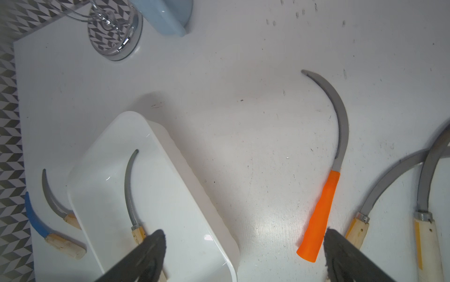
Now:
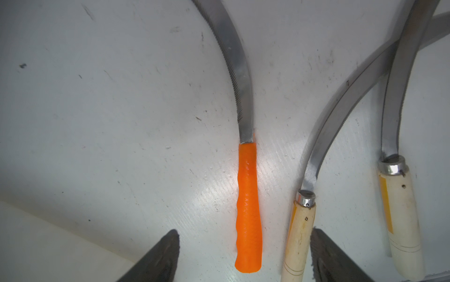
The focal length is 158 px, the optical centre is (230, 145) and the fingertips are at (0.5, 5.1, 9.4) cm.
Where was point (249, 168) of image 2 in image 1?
[331, 186]
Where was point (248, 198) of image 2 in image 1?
[324, 205]
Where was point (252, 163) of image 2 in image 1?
[334, 184]
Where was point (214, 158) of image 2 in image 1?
[311, 173]
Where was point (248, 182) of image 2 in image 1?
[328, 195]
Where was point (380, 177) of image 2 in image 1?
[414, 222]
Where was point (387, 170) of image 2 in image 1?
[420, 216]
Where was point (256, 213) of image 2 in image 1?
[326, 217]
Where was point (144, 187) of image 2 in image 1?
[260, 175]
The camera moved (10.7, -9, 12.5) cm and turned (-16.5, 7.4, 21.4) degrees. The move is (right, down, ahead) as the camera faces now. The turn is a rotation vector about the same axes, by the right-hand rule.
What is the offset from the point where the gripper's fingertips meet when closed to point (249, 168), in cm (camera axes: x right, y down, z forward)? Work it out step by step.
Same point in image 1: (331, 186)
Lens distortion: small
Corrected for the turn = (331, 186) rotated by (16.5, -7.4, -21.4) degrees = (304, 106)
Parallax in y = 106 − 168 = -62 px
Pixels from centre = 106 − 145 = -39 px
Depth = (focal length × move down − pixels from centre × move ahead) / parallax = (158 × (-9) − (-39) × 12.5) / (-62) = (-1422 − (-487.5)) / (-62) = -934.5 / (-62) = 15.1 cm
Right of the camera ≈ 1.8 cm
Down from the camera ≈ 2.0 cm
From the fingertips = (right, down, depth) − fingertips = (1.8, 2.0, 15.1) − (0.5, 5.1, 9.4) = (1.3, -3.1, 5.7) cm
Between the fingers? no
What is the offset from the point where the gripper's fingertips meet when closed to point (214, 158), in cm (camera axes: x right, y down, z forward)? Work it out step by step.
Same point in image 1: (311, 173)
Lens distortion: small
Corrected for the turn = (311, 173) rotated by (16.5, -7.4, -21.4) degrees = (284, 101)
Parallax in x = 284 − 214 = 70 px
Pixels from centre = 284 − 230 = 54 px
Depth = (focal length × move right − pixels from centre × move ahead) / parallax = (158 × 10.7 − 54 × 12.5) / 70 = (1690.6 − 675) / 70 = 1015.6 / 70 = 14.5 cm
Right of the camera = (x − centre x) × depth / focal length = (214 − 230) × 14.5 / 158 = -1.5 cm
Down from the camera = (y − centre y) × depth / focal length = (158 − 145) × 14.5 / 158 = 1.2 cm
From the fingertips = (right, down, depth) − fingertips = (-1.5, 1.2, 14.5) − (0.5, 5.1, 9.4) = (-2.0, -3.9, 5.1) cm
Between the fingers? no
